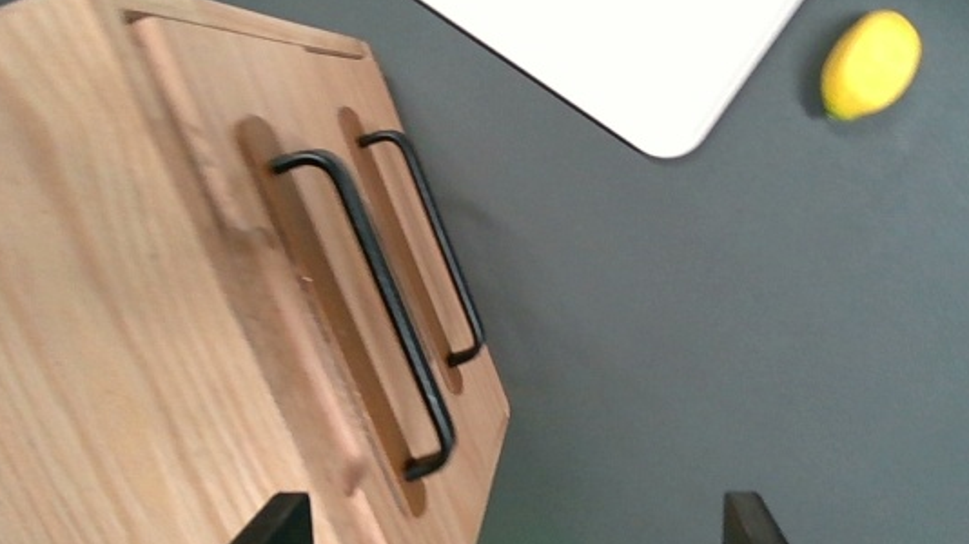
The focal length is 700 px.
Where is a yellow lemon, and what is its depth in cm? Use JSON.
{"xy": [870, 66], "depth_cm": 50.7}
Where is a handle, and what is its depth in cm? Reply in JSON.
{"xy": [322, 160], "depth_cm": 31.1}
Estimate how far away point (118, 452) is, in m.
0.286
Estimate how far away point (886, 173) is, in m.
0.565
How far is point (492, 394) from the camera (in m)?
0.583
